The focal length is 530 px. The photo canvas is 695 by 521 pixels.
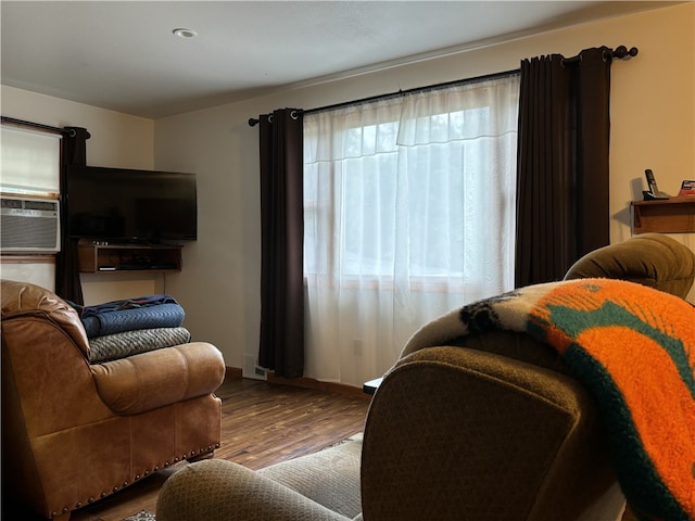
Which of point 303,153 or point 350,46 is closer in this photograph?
point 350,46

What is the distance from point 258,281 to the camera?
462 centimetres

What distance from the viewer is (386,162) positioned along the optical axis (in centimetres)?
382

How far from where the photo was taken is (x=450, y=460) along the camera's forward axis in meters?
0.46

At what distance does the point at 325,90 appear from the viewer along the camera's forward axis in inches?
165

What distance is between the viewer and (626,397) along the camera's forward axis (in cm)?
42

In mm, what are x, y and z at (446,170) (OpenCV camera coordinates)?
(670, -604, 3551)

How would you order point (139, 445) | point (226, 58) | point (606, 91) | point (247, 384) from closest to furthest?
point (139, 445), point (606, 91), point (226, 58), point (247, 384)

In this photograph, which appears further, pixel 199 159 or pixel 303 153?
pixel 199 159

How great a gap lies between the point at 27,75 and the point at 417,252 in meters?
3.29

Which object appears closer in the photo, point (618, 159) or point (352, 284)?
point (618, 159)

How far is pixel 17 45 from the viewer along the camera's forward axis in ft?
11.4

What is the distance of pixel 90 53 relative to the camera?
3.63 metres

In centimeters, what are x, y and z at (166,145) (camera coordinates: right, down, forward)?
(-182, -115, 530)

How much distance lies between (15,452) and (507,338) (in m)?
2.04

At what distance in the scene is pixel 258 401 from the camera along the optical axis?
389 cm

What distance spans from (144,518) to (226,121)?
11.9 ft

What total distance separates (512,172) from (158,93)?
3.06m

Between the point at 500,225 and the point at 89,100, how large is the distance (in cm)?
377

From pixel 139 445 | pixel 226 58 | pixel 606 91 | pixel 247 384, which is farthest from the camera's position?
pixel 247 384

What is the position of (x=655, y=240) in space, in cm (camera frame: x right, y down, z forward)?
(69, -4, 118)

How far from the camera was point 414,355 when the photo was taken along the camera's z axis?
48 centimetres

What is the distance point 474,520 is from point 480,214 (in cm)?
310
